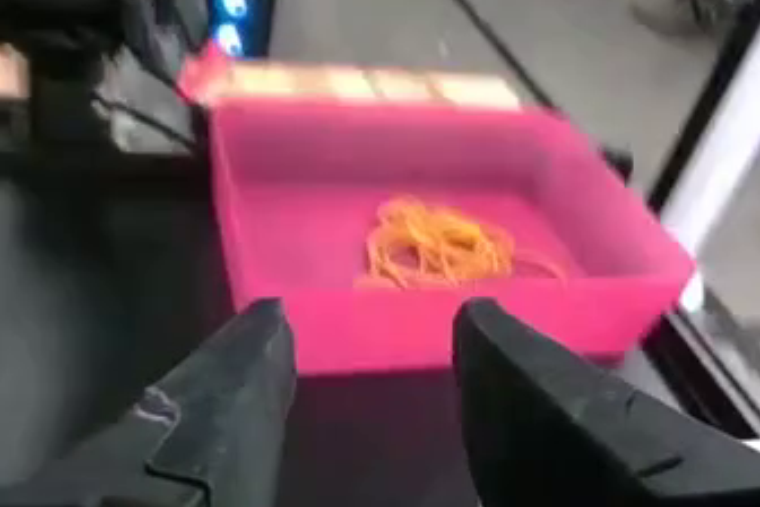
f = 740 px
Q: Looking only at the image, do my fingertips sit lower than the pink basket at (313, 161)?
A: yes
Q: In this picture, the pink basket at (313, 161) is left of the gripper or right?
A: left
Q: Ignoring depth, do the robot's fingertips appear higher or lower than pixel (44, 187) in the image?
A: lower
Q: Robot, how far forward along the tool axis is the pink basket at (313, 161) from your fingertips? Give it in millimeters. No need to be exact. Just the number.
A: 395
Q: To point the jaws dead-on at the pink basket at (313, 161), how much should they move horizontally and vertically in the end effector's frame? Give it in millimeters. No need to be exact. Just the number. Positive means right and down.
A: [-12, 92]
